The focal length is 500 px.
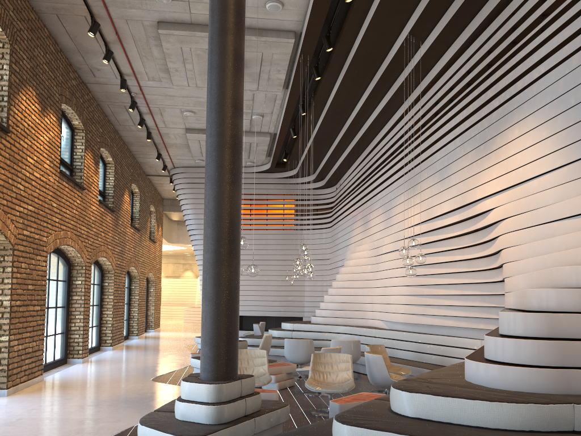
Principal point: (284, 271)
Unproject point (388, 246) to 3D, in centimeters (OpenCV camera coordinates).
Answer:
(217, -53, 1049)

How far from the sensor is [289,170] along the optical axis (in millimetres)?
17222

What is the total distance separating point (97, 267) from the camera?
13571 millimetres

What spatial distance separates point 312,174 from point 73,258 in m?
8.78

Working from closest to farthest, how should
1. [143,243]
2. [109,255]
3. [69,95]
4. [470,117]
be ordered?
[470,117]
[69,95]
[109,255]
[143,243]

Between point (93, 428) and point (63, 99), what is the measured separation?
22.0 feet

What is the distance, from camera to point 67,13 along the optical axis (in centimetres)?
825

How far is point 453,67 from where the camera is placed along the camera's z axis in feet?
25.4

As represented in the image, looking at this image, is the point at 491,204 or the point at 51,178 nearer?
the point at 491,204

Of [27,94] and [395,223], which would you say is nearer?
[27,94]

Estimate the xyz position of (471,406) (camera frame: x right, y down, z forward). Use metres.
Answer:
(1.15, 0.82, 3.08)

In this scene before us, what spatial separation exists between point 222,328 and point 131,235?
40.9 feet

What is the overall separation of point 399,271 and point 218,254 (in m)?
5.85

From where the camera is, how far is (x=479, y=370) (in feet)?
11.8

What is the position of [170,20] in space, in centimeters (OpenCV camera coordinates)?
(-191, -422, 838)

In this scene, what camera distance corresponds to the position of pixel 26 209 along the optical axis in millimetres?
8034

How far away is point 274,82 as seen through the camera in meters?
10.4

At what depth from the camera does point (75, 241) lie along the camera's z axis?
34.5 feet

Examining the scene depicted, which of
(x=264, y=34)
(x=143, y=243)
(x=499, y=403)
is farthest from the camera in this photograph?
(x=143, y=243)

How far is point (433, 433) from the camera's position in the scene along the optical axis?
2.92 meters

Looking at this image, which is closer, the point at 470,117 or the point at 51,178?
the point at 470,117

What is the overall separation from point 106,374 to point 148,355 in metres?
3.28

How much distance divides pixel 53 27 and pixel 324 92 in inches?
209
